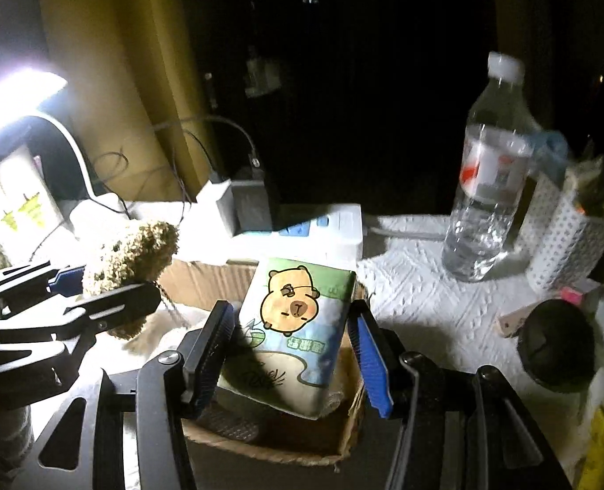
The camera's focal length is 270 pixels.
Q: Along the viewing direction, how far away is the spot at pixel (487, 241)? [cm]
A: 22
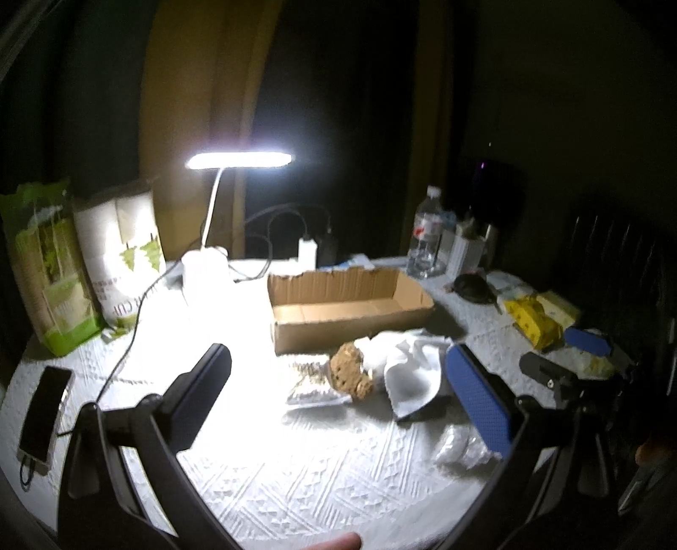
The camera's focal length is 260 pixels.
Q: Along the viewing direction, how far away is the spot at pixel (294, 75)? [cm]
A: 59
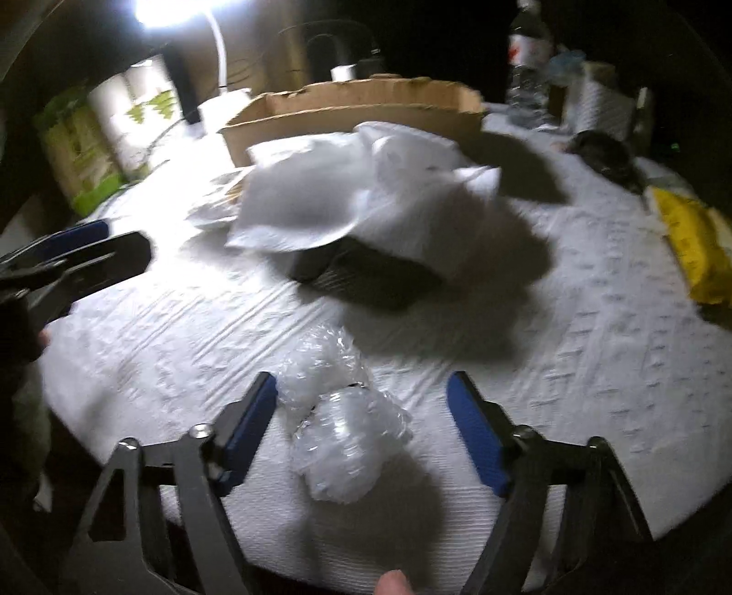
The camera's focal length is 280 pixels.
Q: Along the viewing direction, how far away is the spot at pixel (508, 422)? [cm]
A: 7
